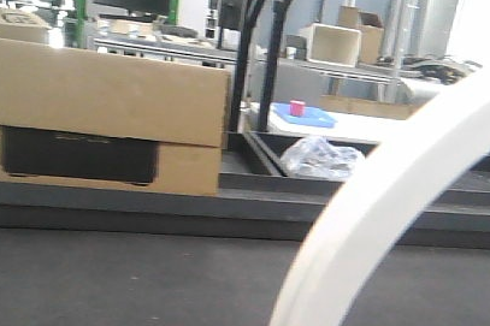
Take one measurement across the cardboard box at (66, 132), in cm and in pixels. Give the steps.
Physical size ≈ 21.4 cm
Opposite edges: (61, 184), (75, 49)
Size in pixels = √((75 − 61)² + (184 − 49)²) = 136 px
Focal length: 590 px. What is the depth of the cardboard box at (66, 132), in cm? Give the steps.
Depth = focal length × physical size ÷ size in pixels = 590 × 21.4 ÷ 136 = 92.8 cm
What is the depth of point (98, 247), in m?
0.954
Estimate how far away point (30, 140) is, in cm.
93.6
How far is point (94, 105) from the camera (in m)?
0.940
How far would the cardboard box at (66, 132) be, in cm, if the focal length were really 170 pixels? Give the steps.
Depth = focal length × physical size ÷ size in pixels = 170 × 21.4 ÷ 136 = 26.7 cm
